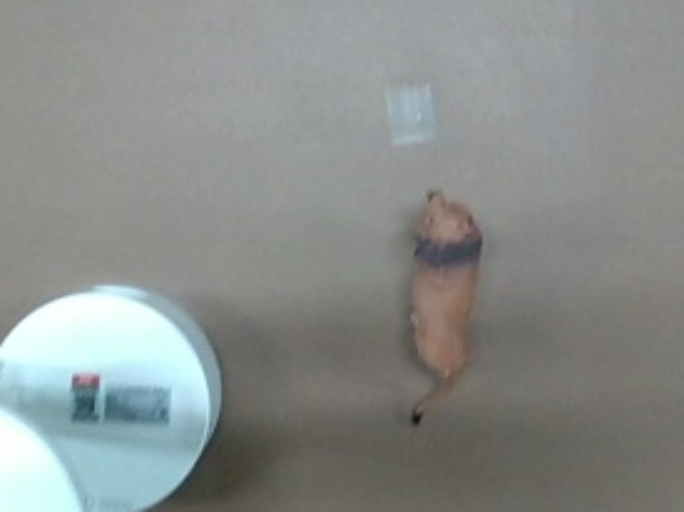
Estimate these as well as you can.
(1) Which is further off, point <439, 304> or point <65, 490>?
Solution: It would be point <439, 304>.
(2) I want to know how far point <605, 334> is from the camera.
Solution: Somewhere near 0.526 meters.
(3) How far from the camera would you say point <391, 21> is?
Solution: It's 0.510 meters away.
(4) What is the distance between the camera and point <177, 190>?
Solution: Point <177, 190> sits about 0.525 meters away.
